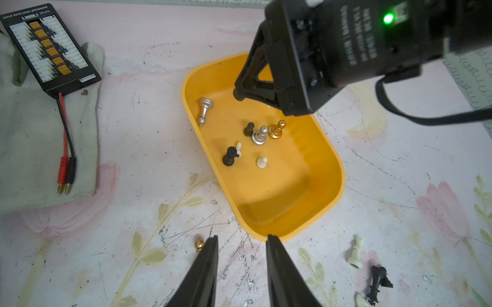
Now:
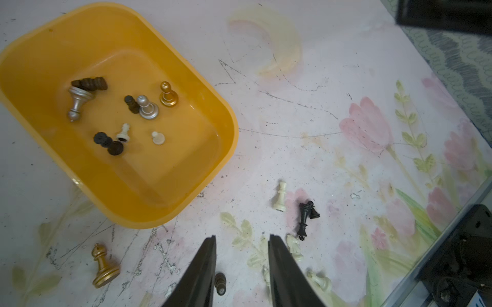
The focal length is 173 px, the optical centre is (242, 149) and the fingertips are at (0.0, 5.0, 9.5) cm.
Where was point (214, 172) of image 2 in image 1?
[318, 215]
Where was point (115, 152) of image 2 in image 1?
[227, 163]
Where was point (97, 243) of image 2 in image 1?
[198, 236]
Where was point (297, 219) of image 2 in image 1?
[367, 281]
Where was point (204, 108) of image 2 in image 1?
[303, 150]
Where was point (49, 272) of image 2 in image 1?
[158, 247]
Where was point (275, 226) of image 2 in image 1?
[346, 280]
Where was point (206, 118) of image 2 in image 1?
[302, 159]
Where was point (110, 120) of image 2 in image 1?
[227, 135]
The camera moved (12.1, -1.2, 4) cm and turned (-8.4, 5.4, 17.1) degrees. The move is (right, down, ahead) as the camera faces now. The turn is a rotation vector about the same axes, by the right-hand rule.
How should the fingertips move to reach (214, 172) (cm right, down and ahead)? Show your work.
Same point in image 1: (318, 215)
Lens distortion: small
With the camera's turn undone = (318, 215) rotated by (8.4, -5.4, -17.1) degrees = (308, 165)
Disparity in x = 308 - 214 = 94 px
Pixels from centre = 308 - 242 = 66 px
Depth = (focal length × move right - pixels from centre × move ahead) / disparity = (173 × 12.1 - 66 × 4) / 94 = (2093.3 - 264) / 94 = 1829.3 / 94 = 19.5 cm
Right of the camera = (x - centre x) × depth / focal length = (214 - 242) × 19.5 / 173 = -3.2 cm
Down from the camera = (y - centre y) × depth / focal length = (172 - 149) × 19.5 / 173 = 2.6 cm
From the fingertips = (right, down, depth) - fingertips = (-3.2, 2.6, 19.5) - (0.0, 5.0, 9.5) = (-3.2, -2.4, 10.0) cm
Is that point where the fingertips would close? no
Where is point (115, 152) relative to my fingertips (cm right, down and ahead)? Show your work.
Same point in image 1: (227, 163)
Lens distortion: small
With the camera's turn undone = (227, 163) rotated by (8.4, -5.4, -17.1) degrees = (212, 144)
Disparity in x = 212 - 115 = 97 px
Pixels from centre = 212 - 242 = -30 px
Depth = (focal length × move right - pixels from centre × move ahead) / disparity = (173 × 12.1 - (-30) × 4) / 97 = (2093.3 - (-120)) / 97 = 2213.3 / 97 = 22.8 cm
Right of the camera = (x - centre x) × depth / focal length = (115 - 242) × 22.8 / 173 = -16.7 cm
Down from the camera = (y - centre y) × depth / focal length = (152 - 149) × 22.8 / 173 = 0.4 cm
From the fingertips = (right, down, depth) - fingertips = (-16.7, 0.4, 22.8) - (0.0, 5.0, 9.5) = (-16.7, -4.6, 13.3) cm
Is that point where the fingertips would close? no
